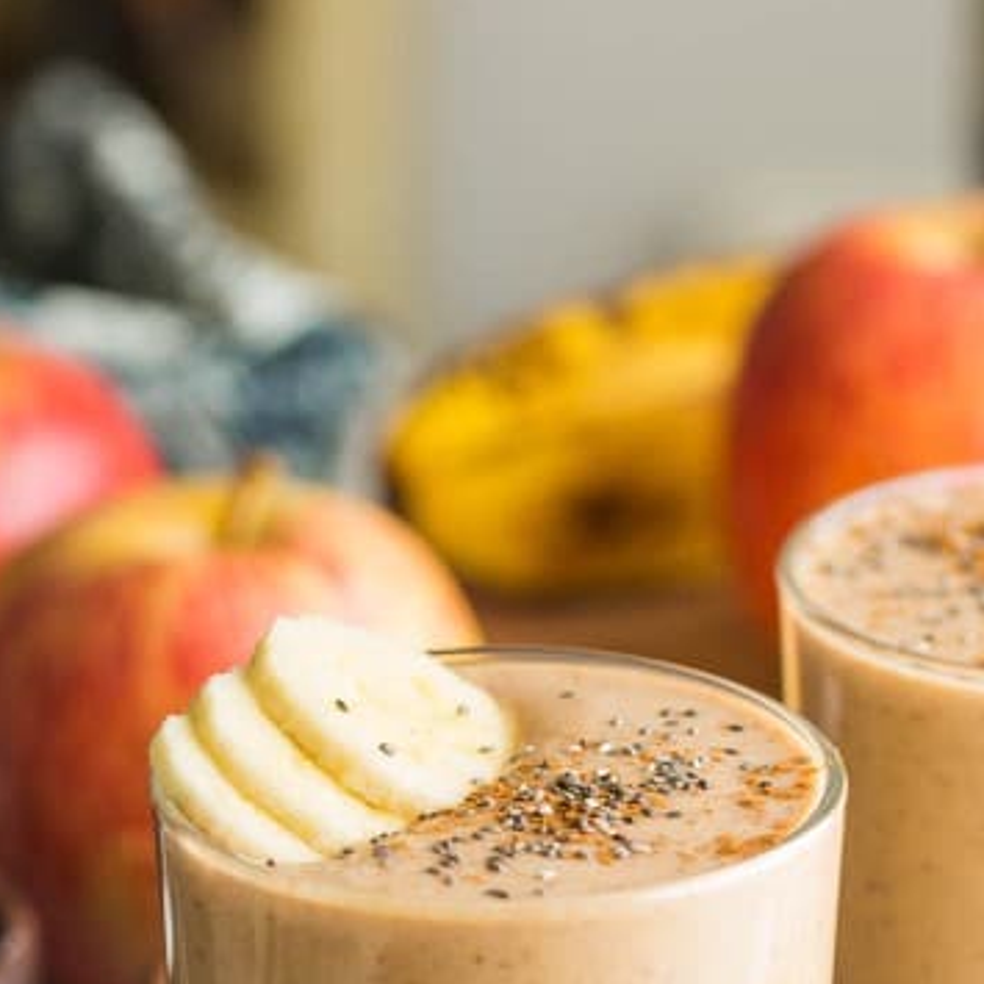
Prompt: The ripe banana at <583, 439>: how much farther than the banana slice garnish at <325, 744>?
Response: 35.9 cm

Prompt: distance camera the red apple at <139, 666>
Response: 73.3 cm

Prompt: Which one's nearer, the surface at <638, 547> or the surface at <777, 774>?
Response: the surface at <777, 774>

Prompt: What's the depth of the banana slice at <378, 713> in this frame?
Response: 55.0 cm

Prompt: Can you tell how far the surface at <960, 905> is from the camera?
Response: 58.7 cm

